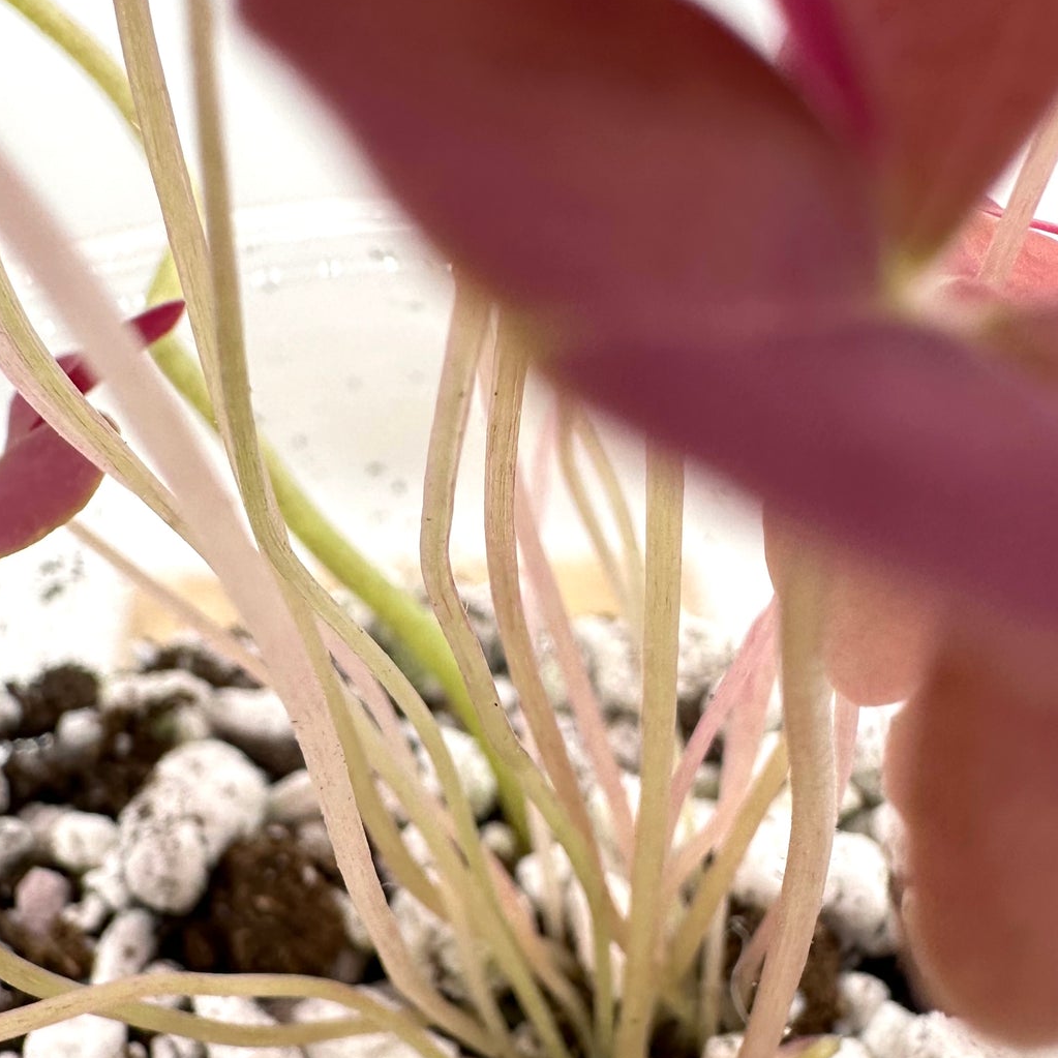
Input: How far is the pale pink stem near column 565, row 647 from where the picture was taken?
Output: I'd say 145 mm.
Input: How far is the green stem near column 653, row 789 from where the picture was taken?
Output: I'd say 126 mm.
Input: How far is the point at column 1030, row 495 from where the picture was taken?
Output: I'd say 67 mm.
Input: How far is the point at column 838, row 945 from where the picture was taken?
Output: I'd say 155 mm.
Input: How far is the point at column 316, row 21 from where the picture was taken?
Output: I'd say 71 mm.
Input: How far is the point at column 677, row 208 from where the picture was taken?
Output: I'd say 72 mm.
